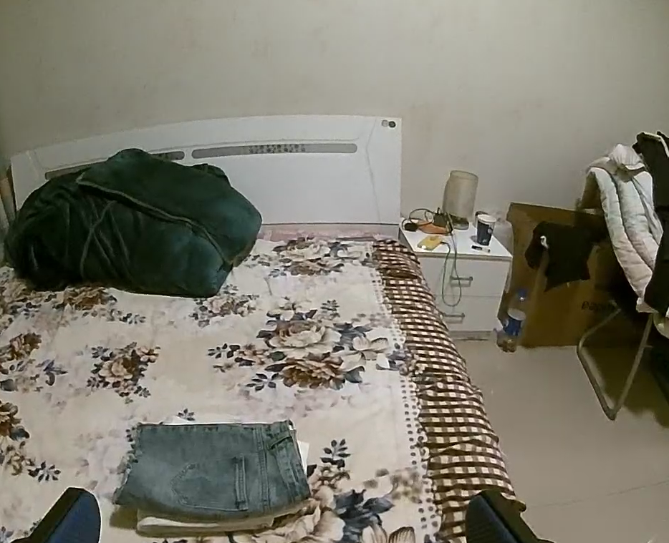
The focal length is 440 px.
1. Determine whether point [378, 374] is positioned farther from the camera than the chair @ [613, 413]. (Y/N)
N
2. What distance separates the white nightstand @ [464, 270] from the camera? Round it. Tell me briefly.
Depth: 6 ft.
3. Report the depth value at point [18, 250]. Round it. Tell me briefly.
It's roughly 5 ft from the lens.
